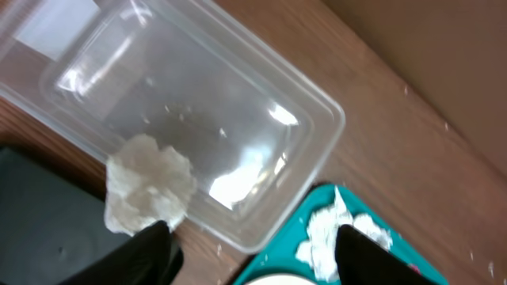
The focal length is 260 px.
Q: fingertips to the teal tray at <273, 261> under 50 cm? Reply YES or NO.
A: YES.
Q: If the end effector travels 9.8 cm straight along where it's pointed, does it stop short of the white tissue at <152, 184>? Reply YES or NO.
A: YES.
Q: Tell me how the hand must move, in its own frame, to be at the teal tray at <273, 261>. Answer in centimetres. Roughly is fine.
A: Right: 3 cm / down: 24 cm / forward: 19 cm.
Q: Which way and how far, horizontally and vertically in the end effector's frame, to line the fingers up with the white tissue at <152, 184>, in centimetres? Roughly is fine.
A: Left: 9 cm / down: 7 cm.
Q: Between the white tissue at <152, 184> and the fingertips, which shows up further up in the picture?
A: The white tissue at <152, 184>.
